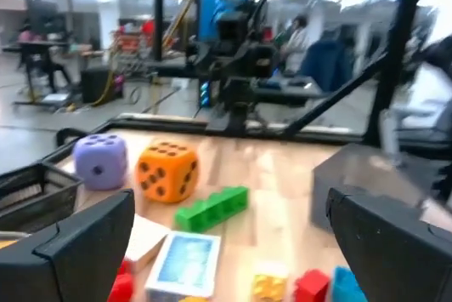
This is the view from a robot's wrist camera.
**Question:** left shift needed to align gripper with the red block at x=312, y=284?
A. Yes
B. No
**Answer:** B. No

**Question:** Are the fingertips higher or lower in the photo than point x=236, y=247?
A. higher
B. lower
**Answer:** A. higher

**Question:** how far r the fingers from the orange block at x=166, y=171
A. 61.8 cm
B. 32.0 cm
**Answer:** B. 32.0 cm

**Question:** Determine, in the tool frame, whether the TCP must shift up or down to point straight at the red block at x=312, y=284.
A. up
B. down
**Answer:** B. down

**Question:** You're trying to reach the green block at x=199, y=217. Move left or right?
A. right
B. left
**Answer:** B. left

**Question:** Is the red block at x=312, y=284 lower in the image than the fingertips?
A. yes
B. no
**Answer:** A. yes

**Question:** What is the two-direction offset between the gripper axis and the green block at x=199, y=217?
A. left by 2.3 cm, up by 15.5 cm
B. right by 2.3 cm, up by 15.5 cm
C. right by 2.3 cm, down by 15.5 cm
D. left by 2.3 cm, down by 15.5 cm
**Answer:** D. left by 2.3 cm, down by 15.5 cm

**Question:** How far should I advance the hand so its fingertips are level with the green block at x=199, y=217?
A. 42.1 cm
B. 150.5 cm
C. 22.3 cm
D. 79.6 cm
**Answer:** C. 22.3 cm

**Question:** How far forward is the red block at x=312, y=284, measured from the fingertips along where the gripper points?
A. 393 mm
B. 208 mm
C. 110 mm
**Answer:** C. 110 mm

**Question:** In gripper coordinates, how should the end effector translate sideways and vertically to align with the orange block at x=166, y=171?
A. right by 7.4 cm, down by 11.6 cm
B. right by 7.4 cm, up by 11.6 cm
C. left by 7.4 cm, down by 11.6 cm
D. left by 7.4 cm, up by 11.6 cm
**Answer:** C. left by 7.4 cm, down by 11.6 cm

